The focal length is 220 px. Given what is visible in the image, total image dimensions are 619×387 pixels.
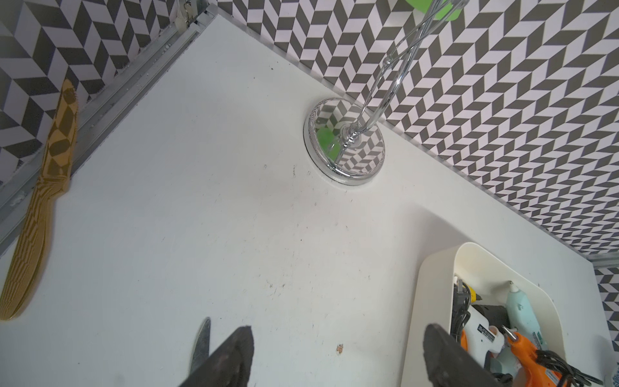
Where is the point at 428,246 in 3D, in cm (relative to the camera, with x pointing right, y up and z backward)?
(20.5, -8.0, -41.3)

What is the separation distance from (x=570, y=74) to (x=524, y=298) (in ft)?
1.102

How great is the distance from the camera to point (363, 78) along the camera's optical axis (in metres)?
0.411

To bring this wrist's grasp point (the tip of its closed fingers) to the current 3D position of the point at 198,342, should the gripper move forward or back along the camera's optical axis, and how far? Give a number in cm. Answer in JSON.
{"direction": "forward", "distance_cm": 12.8}

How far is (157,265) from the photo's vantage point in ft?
0.760

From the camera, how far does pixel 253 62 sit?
1.228ft

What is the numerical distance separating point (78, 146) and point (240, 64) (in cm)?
24.0

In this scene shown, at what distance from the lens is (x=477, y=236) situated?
1.622 ft

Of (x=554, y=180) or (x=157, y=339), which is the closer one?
(x=157, y=339)

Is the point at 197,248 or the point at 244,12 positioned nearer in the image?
the point at 197,248

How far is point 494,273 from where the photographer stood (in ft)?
1.205

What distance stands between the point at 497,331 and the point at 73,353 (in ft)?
1.626

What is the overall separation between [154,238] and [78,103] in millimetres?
175

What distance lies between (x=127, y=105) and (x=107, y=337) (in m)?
0.248

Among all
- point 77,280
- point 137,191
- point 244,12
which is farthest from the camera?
point 244,12

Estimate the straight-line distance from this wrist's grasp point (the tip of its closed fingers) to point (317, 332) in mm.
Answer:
210

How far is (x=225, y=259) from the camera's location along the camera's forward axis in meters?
0.260

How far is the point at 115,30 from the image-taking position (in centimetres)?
27.0

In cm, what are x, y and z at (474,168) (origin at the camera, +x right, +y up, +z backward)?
(36.6, 7.4, -51.7)

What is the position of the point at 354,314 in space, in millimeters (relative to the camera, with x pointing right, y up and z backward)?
(48, -148, -304)

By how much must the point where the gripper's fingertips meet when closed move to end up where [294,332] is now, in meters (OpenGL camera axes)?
(-0.033, -0.099, -0.170)

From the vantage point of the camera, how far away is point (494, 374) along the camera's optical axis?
29.7 cm

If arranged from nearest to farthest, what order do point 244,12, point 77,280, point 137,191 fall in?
point 77,280 < point 137,191 < point 244,12

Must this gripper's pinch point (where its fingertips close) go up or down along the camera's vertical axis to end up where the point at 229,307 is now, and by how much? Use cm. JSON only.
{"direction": "down", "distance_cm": 6.2}

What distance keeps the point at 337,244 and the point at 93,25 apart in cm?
38.6

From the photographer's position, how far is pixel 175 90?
30.4cm

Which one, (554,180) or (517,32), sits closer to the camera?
(517,32)
